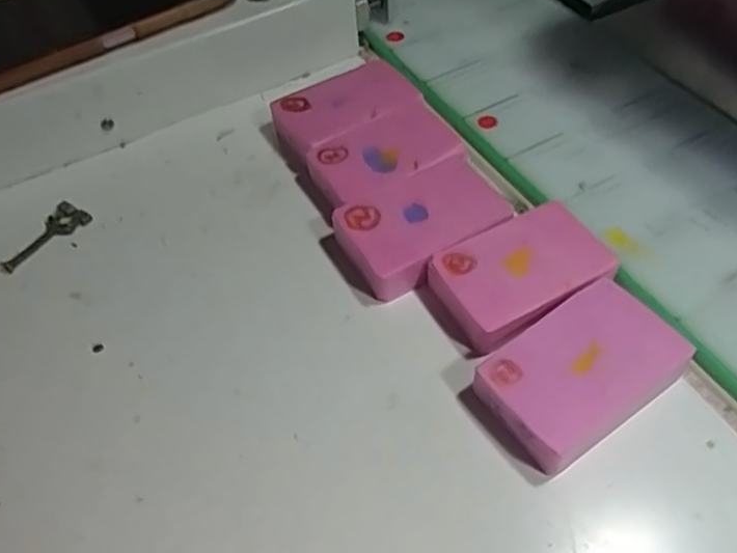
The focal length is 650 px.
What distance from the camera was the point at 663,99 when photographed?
351mm

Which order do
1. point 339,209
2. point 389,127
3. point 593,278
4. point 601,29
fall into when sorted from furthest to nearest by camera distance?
point 601,29
point 389,127
point 339,209
point 593,278

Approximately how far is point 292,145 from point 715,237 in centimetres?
20.4

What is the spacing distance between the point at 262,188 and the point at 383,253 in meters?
0.088

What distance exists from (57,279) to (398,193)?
161 mm

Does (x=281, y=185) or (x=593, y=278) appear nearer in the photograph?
(x=593, y=278)

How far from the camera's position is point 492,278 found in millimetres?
264

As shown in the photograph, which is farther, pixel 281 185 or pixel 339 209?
pixel 281 185

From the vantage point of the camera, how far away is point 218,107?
1.226 feet

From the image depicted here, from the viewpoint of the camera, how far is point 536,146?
0.329 metres

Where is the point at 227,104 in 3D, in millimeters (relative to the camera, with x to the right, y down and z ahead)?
(-80, -98, 376)

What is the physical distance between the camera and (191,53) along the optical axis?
1.138 feet

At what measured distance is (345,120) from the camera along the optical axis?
33.2 cm

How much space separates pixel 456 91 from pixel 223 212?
14.5cm

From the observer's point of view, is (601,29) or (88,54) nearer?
(88,54)

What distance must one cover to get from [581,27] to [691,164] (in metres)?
0.134

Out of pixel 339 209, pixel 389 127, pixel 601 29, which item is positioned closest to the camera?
pixel 339 209

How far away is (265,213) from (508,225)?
4.65 inches

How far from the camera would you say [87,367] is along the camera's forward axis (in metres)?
0.278

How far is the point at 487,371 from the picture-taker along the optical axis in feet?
0.779

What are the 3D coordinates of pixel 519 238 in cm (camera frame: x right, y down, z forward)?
(6.4, -1.6, 27.6)

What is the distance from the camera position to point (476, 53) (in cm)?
37.8

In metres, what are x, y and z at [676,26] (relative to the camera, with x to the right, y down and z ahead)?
(0.188, -0.153, 0.395)
